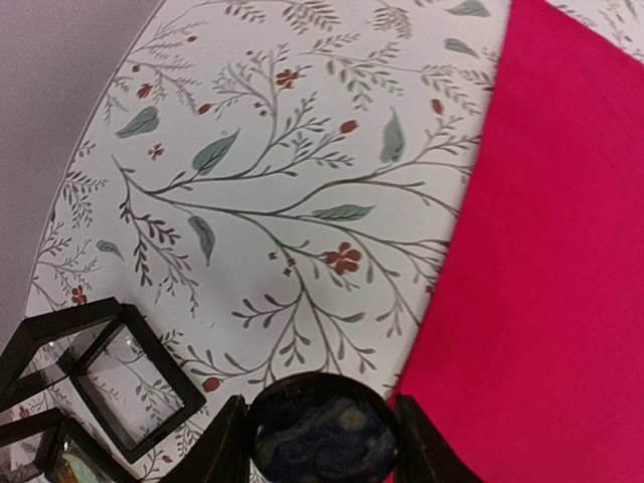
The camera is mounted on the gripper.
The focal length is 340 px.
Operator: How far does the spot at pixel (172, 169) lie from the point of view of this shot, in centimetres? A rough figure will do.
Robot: around 18 centimetres
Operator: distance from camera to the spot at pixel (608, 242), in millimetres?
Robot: around 145 millimetres
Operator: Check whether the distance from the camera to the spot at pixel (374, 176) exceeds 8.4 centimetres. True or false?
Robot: true
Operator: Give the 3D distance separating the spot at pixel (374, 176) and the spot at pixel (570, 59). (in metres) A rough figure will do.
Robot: around 0.16 metres
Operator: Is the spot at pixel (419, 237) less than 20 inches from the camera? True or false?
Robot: true
